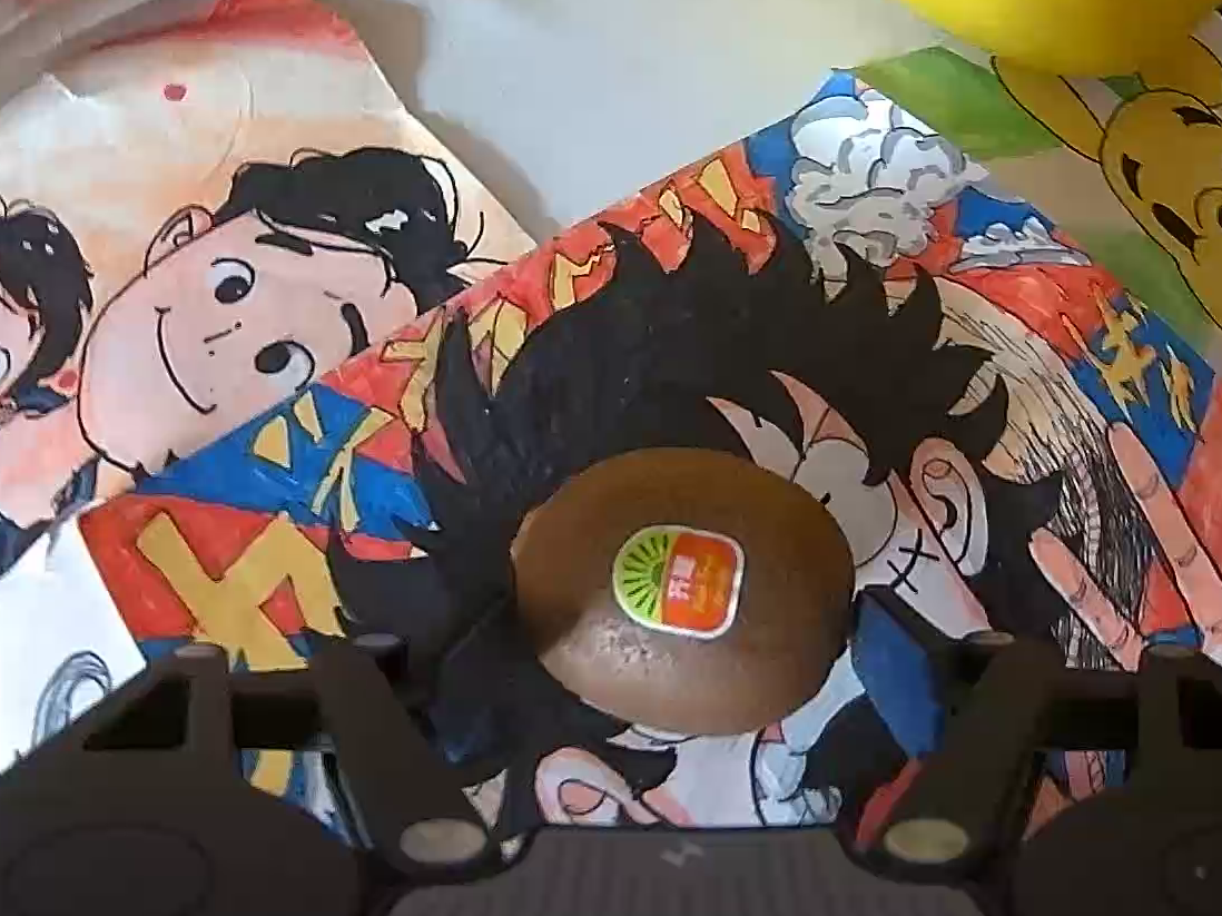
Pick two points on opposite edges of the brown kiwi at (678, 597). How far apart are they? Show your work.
Actual size ≈ 5.2 cm
Edges: (664, 730), (695, 450)
Apparent size = sqrt((695 - 664)^2 + (730 - 450)^2) = 282 px
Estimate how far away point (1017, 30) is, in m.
0.259
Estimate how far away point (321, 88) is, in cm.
22.8
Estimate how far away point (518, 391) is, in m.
0.198
